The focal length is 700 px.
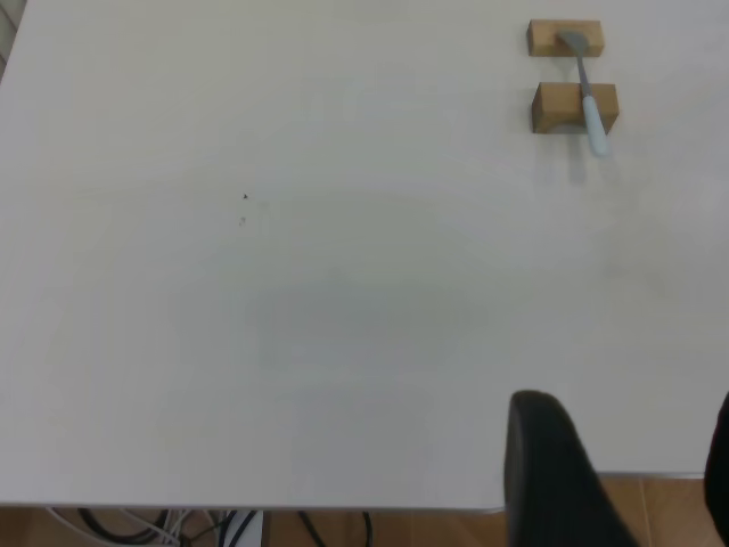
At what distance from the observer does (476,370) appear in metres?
0.48

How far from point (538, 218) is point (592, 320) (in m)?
0.09

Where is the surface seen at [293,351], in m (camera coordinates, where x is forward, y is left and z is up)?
(0.489, 0.055, -0.049)

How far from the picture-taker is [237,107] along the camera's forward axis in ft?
1.91

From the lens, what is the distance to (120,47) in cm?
61.1

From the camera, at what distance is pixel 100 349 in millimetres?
489

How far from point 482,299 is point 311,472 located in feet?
0.56

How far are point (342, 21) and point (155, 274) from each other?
28.7cm

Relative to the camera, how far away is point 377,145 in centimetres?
56.8

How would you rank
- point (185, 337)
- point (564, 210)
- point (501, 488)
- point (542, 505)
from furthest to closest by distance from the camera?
point (564, 210) > point (185, 337) > point (501, 488) > point (542, 505)

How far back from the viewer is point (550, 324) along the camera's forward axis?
1.638 feet

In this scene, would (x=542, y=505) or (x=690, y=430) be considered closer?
(x=542, y=505)

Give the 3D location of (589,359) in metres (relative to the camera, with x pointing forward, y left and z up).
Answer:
(0.488, -0.151, -0.054)

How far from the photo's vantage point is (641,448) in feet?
1.51

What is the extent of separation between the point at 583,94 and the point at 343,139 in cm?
19.3

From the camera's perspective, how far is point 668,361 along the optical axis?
48.8cm

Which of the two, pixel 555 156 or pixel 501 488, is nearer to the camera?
pixel 501 488

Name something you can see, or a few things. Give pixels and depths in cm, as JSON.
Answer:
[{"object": "blue spoon", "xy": [590, 98], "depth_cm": 54.0}]
